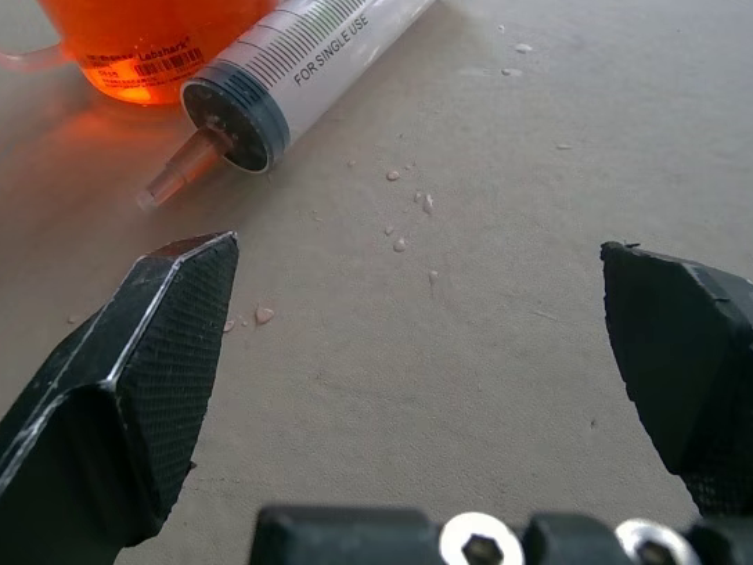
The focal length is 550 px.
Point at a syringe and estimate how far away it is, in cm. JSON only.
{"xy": [332, 32], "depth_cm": 20.2}
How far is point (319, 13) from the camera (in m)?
0.201
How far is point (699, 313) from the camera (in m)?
0.074
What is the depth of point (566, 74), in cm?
22.3
